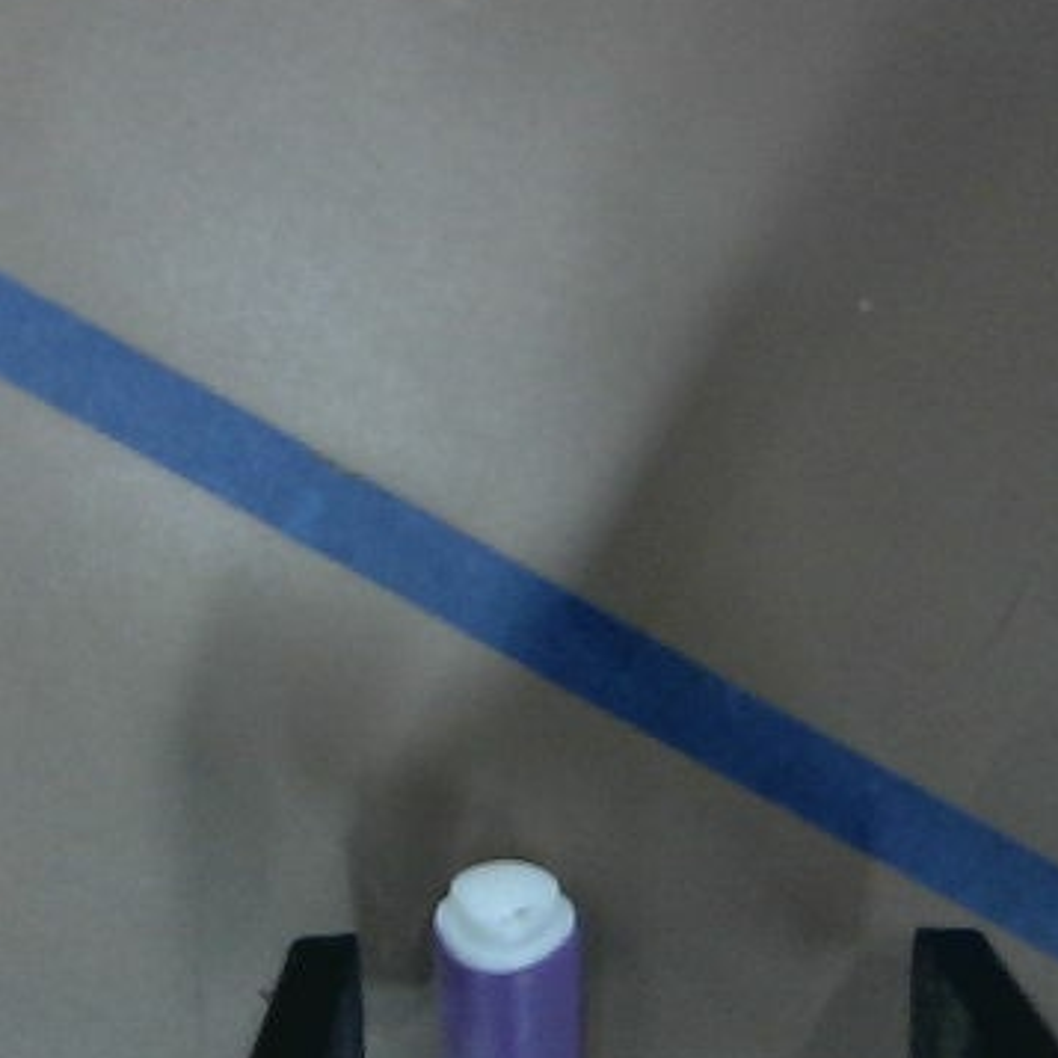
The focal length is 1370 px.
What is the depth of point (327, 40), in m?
0.133
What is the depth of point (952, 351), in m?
0.139
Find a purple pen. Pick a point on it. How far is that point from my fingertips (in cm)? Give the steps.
Where the fingertips would meet: at (633, 999), depth ~ 16.0 cm
Purple pen: at (502, 923), depth ~ 14.8 cm
Ahead = object depth - fingertip depth = 14.8 - 16.0 = -1.2 cm
Right of the fingertips ~ -1.5 cm
Down from the fingertips ~ -1.3 cm
Distance = sqrt(ahead**2 + right**2 + down**2) = sqrt((-1.2)**2 + (-1.5)**2 + (-1.3)**2) = 2.3 cm
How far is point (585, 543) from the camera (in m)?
0.146
